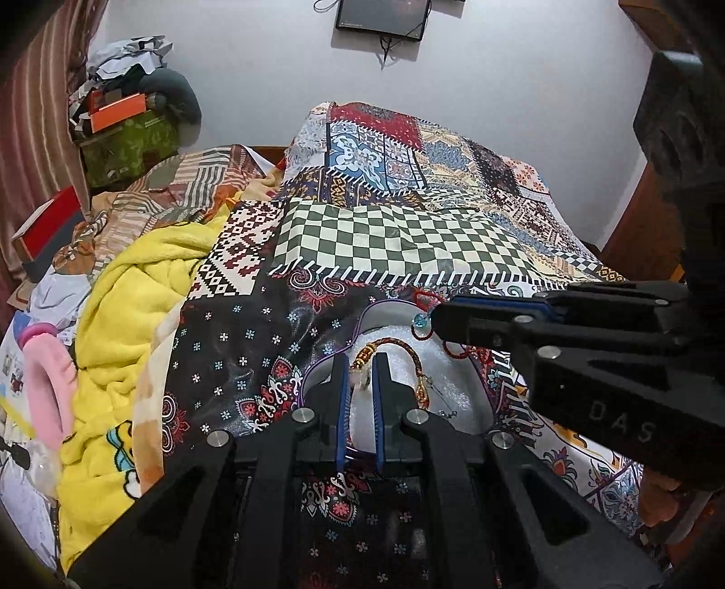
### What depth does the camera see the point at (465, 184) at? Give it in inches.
22.1 in.

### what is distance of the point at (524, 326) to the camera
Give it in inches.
3.3 in.

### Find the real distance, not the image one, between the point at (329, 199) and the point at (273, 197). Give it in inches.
4.1 in.

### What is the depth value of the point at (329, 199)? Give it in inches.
16.3 in.

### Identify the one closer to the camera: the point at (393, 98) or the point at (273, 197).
The point at (273, 197).

